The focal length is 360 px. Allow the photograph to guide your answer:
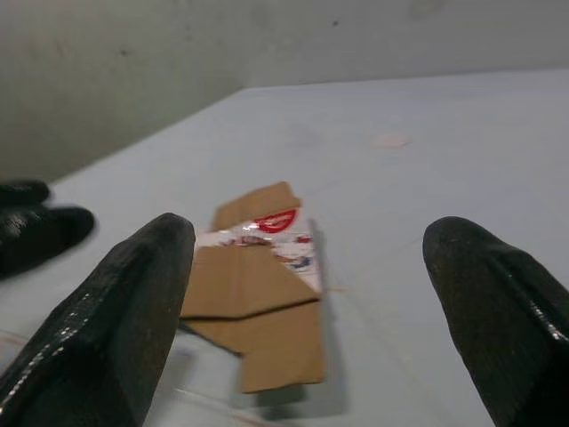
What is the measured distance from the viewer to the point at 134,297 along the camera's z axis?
6.5cm

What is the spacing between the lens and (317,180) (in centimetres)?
37.2

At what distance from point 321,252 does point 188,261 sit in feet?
0.576

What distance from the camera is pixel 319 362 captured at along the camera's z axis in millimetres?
176

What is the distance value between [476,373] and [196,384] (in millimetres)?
142

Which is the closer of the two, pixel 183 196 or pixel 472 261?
pixel 472 261

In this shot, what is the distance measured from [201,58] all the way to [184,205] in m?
0.676

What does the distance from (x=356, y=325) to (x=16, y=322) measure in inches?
8.50

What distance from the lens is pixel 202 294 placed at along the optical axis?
0.228 meters

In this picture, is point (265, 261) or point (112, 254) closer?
point (112, 254)

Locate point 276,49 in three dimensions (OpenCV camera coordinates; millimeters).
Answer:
(-15, -383, 867)

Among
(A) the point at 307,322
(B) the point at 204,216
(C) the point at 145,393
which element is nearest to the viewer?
(C) the point at 145,393

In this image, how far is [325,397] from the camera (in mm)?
164

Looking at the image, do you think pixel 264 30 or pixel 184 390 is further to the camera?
pixel 264 30

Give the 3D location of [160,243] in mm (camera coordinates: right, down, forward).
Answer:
(-27, 8, 80)

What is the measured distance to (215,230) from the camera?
302 mm

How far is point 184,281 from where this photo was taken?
0.095 meters

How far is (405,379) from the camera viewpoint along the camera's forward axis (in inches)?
6.59

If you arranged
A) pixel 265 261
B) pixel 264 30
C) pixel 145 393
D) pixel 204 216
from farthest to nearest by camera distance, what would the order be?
1. pixel 264 30
2. pixel 204 216
3. pixel 265 261
4. pixel 145 393

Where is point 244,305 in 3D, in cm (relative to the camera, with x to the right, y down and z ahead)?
(-2.3, 5.9, 22.0)

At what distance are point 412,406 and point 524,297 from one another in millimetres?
116

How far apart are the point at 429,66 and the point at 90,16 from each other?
0.869 meters

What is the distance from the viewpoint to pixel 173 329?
0.085 m
